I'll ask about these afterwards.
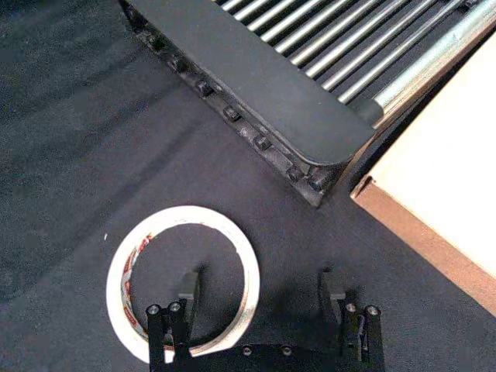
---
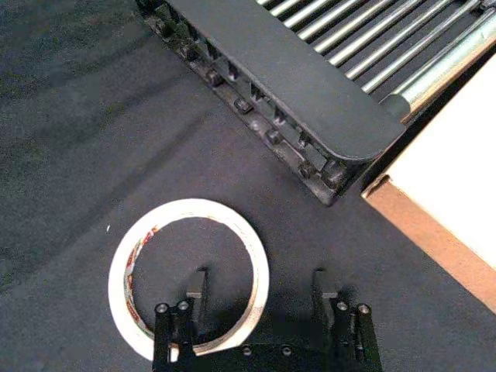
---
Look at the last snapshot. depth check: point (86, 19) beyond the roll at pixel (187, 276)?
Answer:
yes
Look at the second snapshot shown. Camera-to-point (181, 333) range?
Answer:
0.146 m
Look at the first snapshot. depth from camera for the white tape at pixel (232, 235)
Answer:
0.191 m
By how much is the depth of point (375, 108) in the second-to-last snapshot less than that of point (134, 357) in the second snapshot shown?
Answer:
0.035 m
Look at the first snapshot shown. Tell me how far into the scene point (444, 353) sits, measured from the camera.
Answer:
0.170 m
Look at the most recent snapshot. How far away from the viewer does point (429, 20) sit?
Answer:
0.242 m
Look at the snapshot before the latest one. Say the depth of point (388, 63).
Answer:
0.224 m
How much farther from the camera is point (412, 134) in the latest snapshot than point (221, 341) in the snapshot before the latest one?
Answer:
0.044 m
